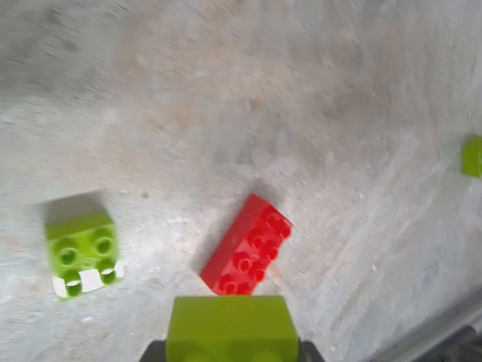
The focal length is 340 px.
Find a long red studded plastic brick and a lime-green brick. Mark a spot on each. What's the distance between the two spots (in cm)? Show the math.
Long red studded plastic brick: pixel (247, 251), depth ≈ 21.8 cm
Lime-green brick: pixel (234, 341), depth ≈ 8.0 cm
Offset in the image plane ≈ 1.7 cm
Depth offset = 21.8 − 8.0 = 13.8 cm
Straight-line distance = √(offset in the image plane² + depth offset²) = √(1.7² + 13.8²) = 13.9 cm
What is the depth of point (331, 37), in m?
0.24
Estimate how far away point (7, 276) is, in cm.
16.6
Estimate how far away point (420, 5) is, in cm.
28.0
